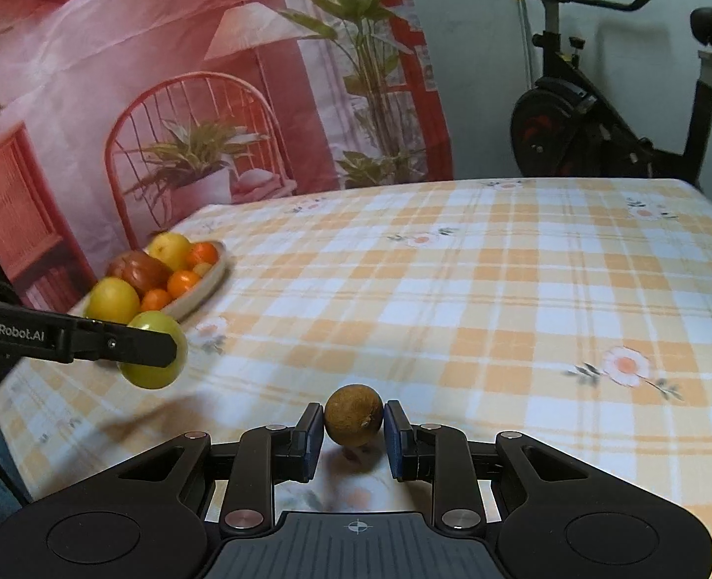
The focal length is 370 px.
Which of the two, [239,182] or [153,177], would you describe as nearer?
[153,177]

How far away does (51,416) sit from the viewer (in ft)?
0.846

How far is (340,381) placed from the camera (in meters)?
0.215

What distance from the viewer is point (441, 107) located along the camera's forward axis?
3.274 feet

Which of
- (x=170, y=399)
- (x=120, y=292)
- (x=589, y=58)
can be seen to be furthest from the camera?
(x=589, y=58)

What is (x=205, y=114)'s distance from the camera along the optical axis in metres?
0.721

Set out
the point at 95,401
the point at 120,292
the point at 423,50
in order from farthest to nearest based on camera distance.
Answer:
the point at 423,50
the point at 120,292
the point at 95,401

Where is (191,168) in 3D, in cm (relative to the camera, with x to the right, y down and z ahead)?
(-37.1, -28.2, 75.0)

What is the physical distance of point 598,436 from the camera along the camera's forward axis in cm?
13.4

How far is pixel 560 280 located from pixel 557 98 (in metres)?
1.146

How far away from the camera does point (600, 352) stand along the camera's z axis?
17.4cm

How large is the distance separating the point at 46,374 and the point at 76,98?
604mm

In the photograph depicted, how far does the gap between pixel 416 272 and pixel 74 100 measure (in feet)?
2.652

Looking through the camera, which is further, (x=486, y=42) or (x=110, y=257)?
(x=486, y=42)

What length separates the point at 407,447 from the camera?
9.9 centimetres

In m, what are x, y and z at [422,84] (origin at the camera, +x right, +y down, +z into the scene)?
(0.190, -0.601, 0.945)

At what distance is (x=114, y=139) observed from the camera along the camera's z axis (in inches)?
24.86

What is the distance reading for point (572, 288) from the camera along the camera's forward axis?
227 millimetres

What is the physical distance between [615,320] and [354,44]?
3.040 feet

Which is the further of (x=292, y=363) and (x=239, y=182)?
(x=239, y=182)

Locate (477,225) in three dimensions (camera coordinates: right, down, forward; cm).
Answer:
(11.8, -6.4, 34.4)

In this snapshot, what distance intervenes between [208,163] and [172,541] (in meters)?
0.855

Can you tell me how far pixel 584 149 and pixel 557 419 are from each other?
1.225 metres
